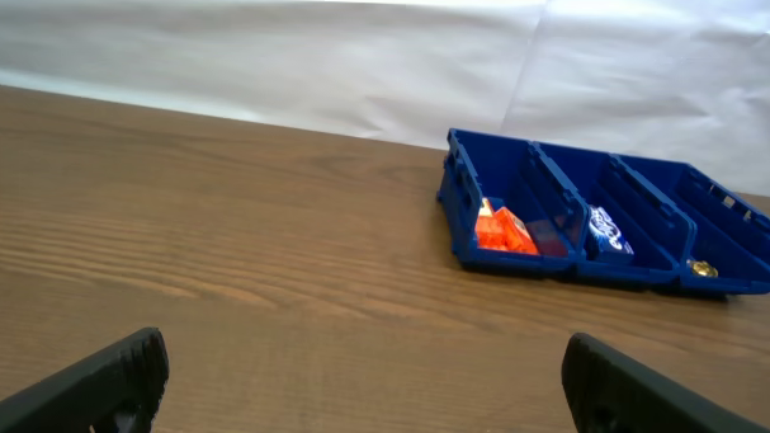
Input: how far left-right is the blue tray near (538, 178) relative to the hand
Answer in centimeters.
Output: 16.8 to the right
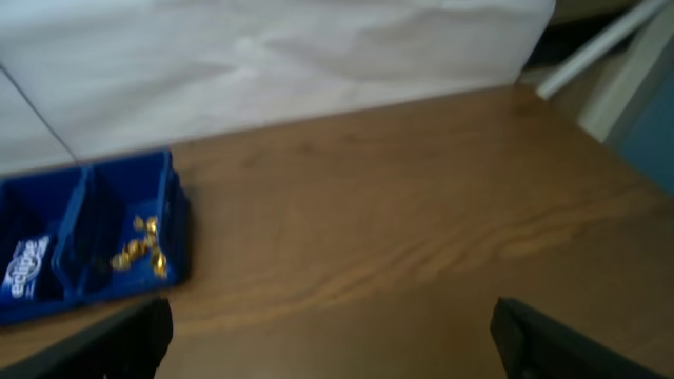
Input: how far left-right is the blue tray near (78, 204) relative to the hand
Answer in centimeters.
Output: 28.2 to the left
